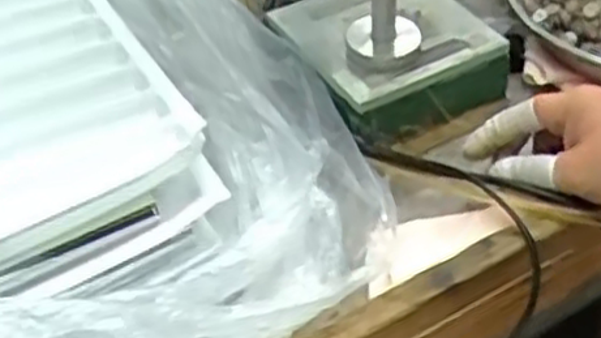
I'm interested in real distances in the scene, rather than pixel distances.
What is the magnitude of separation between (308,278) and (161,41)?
16.5 centimetres

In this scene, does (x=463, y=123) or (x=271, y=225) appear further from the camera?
(x=463, y=123)

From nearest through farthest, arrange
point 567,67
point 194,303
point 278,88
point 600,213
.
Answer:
1. point 194,303
2. point 600,213
3. point 278,88
4. point 567,67

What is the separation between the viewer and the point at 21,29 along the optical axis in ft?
1.754

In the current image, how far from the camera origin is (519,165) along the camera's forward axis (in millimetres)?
521

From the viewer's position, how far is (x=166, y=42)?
21.29 inches

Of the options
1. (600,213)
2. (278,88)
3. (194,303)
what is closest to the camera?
(194,303)

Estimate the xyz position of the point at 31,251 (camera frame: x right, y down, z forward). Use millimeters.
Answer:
(-128, 39, 449)

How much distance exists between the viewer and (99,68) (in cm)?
50.3

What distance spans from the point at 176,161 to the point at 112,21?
0.118 metres

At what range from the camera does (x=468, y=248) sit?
19.44 inches

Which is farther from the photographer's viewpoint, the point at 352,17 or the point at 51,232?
the point at 352,17

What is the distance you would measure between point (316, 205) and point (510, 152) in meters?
0.125

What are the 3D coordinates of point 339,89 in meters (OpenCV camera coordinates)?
(0.025, -0.050, 0.570)

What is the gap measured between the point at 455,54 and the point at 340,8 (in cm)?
8.7

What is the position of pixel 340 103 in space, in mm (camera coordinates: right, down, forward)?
(25, -40, 553)

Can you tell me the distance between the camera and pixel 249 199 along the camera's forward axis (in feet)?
1.672

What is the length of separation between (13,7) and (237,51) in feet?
0.430

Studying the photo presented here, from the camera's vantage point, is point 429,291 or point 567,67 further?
point 567,67

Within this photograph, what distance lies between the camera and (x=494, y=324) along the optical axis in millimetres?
525

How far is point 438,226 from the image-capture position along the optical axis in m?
0.522

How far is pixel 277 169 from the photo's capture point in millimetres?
497

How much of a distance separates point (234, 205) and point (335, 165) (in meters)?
0.083
